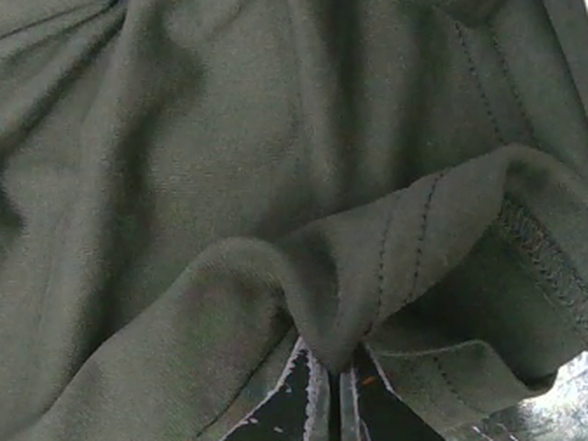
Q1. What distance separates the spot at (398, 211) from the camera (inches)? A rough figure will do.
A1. Roughly 6in.

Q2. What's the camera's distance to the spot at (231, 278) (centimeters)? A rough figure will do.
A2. Its depth is about 16cm.

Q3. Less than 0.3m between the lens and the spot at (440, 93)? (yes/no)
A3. Yes

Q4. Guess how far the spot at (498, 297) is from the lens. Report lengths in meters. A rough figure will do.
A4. 0.15m.

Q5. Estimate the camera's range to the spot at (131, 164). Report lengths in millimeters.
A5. Roughly 173mm.

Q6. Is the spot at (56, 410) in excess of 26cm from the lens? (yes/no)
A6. No

